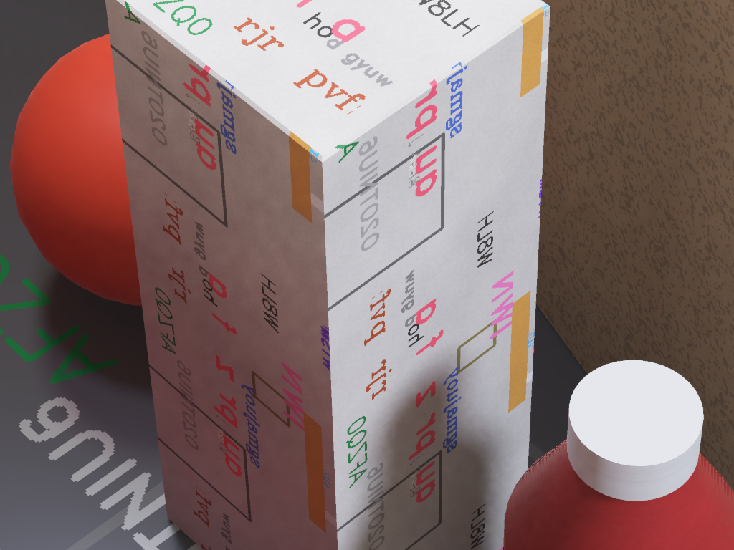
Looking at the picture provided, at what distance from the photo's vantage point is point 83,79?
31.11 inches

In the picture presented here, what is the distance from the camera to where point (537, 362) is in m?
0.816

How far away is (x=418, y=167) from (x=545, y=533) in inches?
3.56

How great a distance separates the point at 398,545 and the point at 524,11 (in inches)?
6.64

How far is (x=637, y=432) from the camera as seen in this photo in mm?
614

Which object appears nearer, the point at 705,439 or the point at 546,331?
the point at 705,439

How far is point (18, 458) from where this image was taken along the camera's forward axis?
796 mm

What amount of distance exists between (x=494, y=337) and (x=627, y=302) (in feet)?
0.263

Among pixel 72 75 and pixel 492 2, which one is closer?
pixel 492 2

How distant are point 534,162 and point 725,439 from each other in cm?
11.9

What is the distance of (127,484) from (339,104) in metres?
0.222

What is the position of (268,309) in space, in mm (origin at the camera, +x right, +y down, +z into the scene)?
(-23, 8, 652)

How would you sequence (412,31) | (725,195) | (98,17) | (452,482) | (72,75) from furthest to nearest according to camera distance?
1. (98,17)
2. (72,75)
3. (452,482)
4. (725,195)
5. (412,31)

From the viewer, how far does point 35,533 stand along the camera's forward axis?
77.8cm

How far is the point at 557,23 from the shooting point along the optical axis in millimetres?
736

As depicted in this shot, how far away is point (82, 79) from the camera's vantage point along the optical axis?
2.593 feet

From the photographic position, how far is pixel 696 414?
2.024 feet

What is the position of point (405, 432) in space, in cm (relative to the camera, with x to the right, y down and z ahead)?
(1.0, 3.9, 68.8)

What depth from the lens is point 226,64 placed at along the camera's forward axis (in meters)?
0.608

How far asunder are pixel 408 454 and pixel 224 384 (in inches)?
1.95

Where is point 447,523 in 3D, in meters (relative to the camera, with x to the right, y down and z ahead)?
(0.021, 0.066, 0.736)

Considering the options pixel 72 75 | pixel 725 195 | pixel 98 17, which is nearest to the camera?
pixel 725 195
